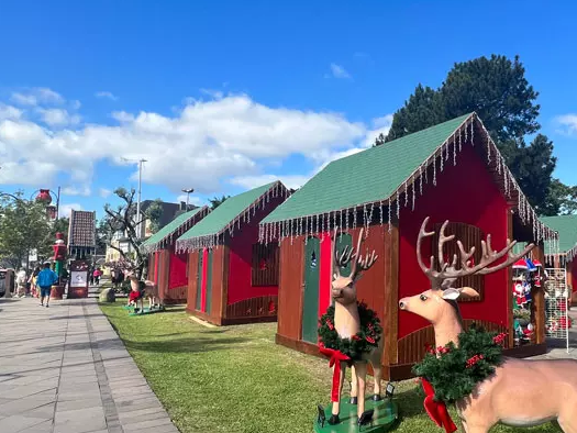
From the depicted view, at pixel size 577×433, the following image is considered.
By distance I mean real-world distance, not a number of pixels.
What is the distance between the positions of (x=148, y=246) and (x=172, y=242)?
133 inches

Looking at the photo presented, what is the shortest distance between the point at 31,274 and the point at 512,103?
4584 cm

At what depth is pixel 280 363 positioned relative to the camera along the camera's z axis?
441 inches

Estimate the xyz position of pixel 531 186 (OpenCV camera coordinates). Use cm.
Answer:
(2173, -275, 3908)

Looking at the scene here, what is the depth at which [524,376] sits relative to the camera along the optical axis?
365 cm

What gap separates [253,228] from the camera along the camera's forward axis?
18900mm

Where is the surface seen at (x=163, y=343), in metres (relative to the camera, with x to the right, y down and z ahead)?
(-3.48, 3.72, 14.81)

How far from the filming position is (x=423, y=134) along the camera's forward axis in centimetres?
1158

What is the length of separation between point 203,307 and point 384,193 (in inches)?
523

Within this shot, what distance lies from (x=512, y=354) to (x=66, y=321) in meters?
17.1

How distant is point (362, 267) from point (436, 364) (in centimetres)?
325

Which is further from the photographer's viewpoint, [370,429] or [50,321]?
[50,321]

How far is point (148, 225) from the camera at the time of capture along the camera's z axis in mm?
83012

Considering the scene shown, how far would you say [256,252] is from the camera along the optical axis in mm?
18852

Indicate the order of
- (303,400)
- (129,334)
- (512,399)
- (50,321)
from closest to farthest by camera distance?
(512,399) < (303,400) < (129,334) < (50,321)

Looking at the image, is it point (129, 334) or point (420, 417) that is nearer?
point (420, 417)

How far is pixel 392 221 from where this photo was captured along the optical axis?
935cm

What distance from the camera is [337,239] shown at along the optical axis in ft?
35.3

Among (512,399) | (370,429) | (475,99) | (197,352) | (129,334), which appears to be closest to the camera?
(512,399)

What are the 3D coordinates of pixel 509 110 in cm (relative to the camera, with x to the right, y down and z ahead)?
(2277, -1099, 4557)

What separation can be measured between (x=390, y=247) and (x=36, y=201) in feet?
126

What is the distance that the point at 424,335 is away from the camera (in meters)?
9.46

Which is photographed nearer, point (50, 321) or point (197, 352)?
point (197, 352)
